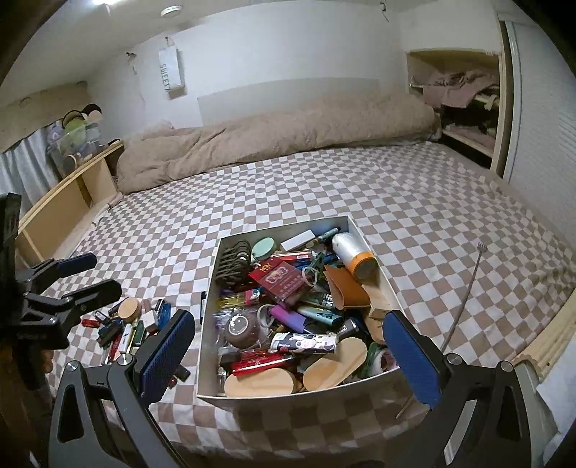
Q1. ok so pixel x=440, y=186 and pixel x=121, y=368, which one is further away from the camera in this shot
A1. That would be pixel x=440, y=186.

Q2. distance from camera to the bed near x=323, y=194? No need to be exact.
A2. I'd say 72 centimetres.

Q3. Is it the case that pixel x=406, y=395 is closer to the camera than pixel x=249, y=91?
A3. Yes.

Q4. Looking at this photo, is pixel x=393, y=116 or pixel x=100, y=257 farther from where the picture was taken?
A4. It's pixel x=393, y=116.

